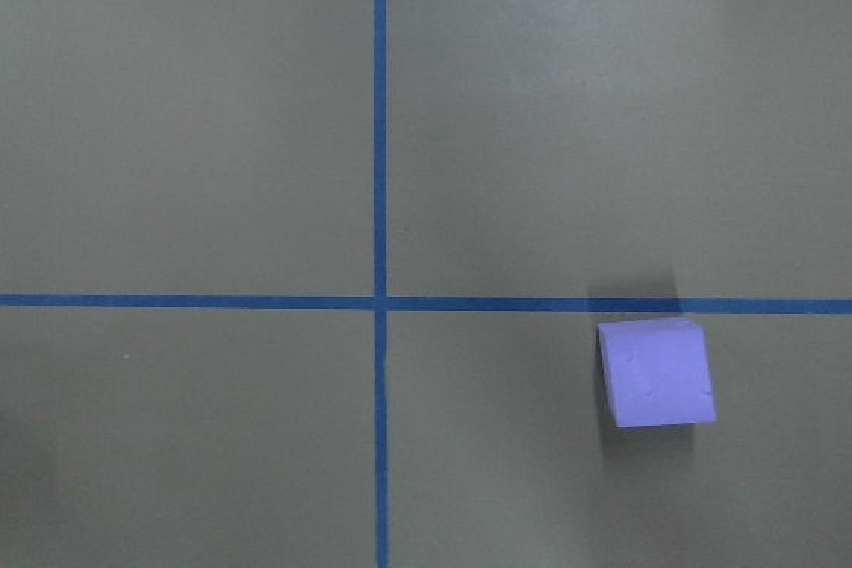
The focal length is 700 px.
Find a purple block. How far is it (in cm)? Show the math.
Pixel: (656, 359)
Edge pixels: (652, 320), (661, 424)
Size in the image = sqrt((661 - 652)^2 + (424 - 320)^2) = 104 px
Physical size: about 6.8 cm
Depth = focal length * physical size / size in the image = 700 * 6.8 / 104 = 45.8 cm
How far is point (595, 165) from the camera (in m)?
0.54
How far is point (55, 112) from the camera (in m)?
0.61
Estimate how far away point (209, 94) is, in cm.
59.1
